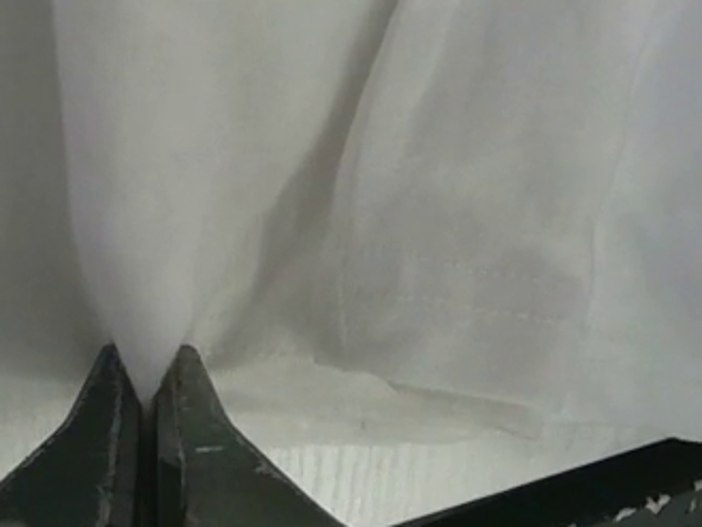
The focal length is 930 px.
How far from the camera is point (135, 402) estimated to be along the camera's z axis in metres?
0.114

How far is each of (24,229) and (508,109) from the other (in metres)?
0.086

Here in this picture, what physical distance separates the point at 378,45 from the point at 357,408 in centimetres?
6.9

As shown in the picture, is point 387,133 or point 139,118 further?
point 387,133

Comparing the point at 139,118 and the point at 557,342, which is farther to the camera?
the point at 557,342

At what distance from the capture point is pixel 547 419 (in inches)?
8.24

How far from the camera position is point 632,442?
24.6 cm

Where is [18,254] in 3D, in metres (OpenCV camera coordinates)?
(-0.048, -0.001, 0.127)

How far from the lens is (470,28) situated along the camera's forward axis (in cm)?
15.7

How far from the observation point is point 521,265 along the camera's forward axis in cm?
18.1

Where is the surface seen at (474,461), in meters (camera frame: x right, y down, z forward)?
(0.026, 0.044, 0.214)

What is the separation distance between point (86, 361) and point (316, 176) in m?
0.049

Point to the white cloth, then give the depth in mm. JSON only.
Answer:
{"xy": [246, 122], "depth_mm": 142}

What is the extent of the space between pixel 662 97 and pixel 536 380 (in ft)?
0.195

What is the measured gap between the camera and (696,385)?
0.234 m

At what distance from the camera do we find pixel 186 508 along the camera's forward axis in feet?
0.271

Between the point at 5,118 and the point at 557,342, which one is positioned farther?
the point at 557,342

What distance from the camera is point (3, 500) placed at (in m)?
0.082
